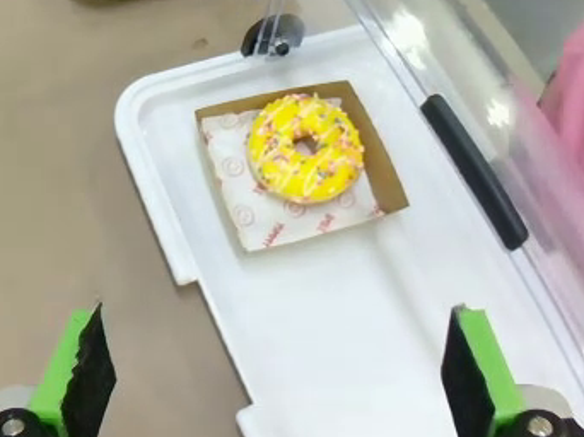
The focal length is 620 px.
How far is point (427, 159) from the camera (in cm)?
54.3
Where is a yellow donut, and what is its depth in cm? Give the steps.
Pixel: (306, 180)
Edges: (253, 124), (357, 176)
Size in the image = sqrt((357 - 253)^2 + (176 - 124)^2) = 116 px
Actual size: about 9.4 cm
Depth = focal length * actual size / size in the image = 620 * 9.4 / 116 = 50.2 cm
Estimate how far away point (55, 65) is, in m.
0.539
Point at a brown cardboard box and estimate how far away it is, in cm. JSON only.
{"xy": [390, 197], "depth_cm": 49.2}
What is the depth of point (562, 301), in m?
0.290
